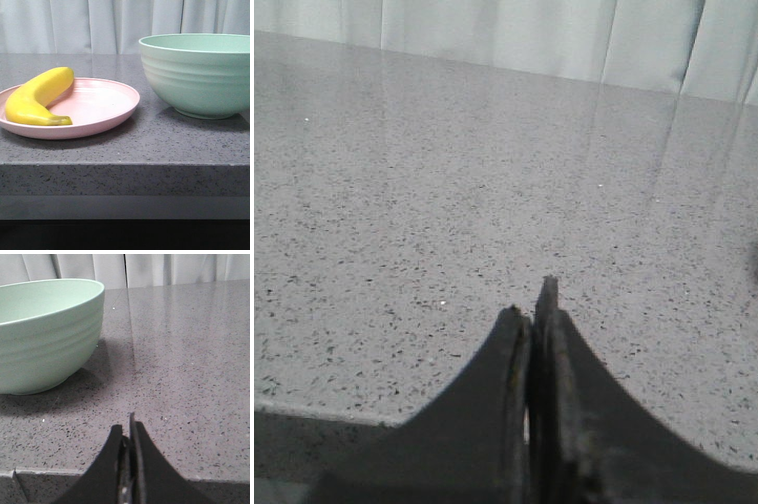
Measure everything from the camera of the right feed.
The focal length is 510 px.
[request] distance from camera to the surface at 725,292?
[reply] about 27.6 centimeters
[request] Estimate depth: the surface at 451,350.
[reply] about 21.8 centimeters
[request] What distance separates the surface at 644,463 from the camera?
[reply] about 6.2 centimeters
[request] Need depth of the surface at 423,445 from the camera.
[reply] about 6.6 centimeters
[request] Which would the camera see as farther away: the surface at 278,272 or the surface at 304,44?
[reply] the surface at 304,44
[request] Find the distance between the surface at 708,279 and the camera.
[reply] about 28.8 centimeters
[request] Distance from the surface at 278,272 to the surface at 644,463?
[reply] about 22.8 centimeters
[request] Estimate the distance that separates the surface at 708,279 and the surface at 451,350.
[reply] about 15.6 centimeters
